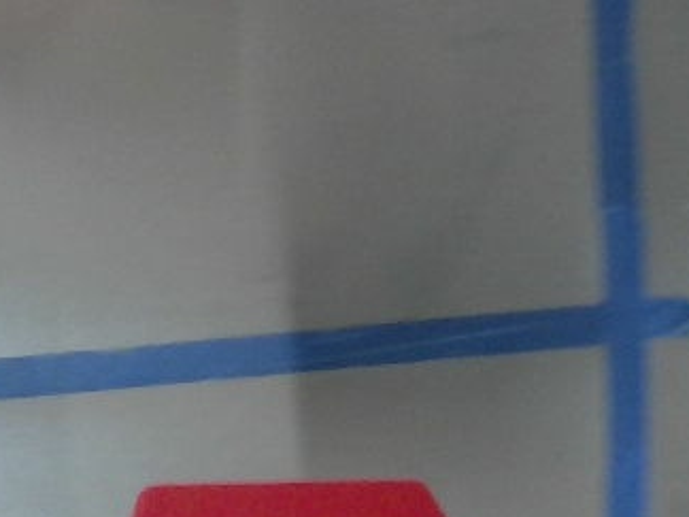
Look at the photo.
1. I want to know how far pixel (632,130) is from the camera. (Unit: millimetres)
Approx. 238 mm
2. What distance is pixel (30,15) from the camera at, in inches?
Approx. 8.6 in
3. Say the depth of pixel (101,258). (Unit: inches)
Approx. 8.9 in
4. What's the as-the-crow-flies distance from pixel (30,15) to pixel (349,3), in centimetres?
Approx. 7.3 cm
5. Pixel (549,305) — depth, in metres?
Approx. 0.240 m
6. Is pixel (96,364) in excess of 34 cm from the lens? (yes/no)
No
